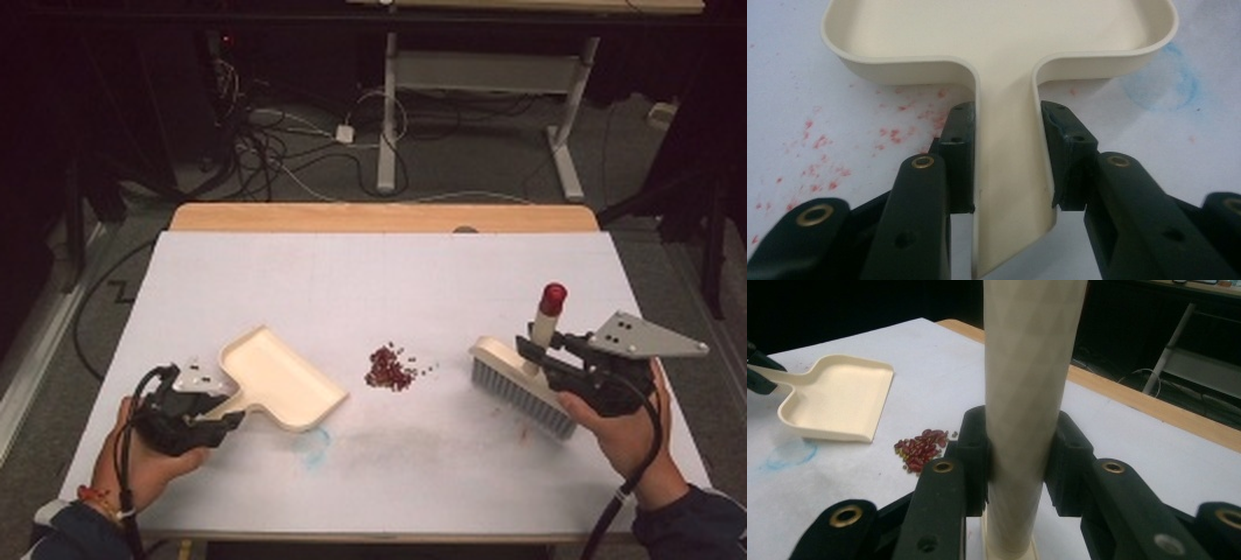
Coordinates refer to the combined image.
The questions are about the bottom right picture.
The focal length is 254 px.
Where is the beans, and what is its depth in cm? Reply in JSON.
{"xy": [922, 447], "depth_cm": 30.4}
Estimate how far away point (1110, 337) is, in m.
1.745
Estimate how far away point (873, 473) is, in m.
0.274
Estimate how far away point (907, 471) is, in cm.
27.8
